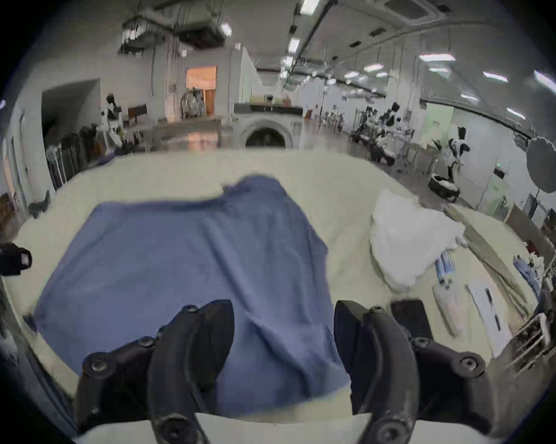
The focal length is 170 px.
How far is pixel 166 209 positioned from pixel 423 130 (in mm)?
5815

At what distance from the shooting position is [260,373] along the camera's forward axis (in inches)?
6.42

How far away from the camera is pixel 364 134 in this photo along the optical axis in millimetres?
5519

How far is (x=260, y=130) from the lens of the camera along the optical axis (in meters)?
1.342

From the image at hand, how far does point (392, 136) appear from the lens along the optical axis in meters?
3.303

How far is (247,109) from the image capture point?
1217 millimetres

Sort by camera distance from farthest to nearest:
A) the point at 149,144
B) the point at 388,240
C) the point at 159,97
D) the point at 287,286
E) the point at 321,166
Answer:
1. the point at 159,97
2. the point at 149,144
3. the point at 321,166
4. the point at 388,240
5. the point at 287,286

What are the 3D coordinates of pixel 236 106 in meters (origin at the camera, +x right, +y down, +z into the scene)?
(-0.347, -0.939, 1.202)

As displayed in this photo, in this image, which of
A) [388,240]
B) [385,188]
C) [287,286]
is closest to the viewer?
[287,286]

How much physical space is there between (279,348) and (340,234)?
275mm

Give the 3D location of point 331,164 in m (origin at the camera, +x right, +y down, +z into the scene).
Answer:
(0.264, -0.286, 0.809)

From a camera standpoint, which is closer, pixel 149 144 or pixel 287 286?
pixel 287 286

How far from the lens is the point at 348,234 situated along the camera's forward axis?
1.261ft

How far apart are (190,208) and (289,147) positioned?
1.247 metres

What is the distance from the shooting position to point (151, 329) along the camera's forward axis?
18.5 cm

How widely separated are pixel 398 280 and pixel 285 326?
0.714ft

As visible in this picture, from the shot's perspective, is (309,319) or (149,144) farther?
(149,144)

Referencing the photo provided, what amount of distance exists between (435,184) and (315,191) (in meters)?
3.670

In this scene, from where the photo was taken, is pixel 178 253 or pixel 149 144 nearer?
pixel 178 253

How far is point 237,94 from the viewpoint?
4.823 meters

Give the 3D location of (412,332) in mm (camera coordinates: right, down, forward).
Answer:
(214, 177, 185)

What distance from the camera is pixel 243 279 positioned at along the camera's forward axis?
0.916 feet

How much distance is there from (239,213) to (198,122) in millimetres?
1119
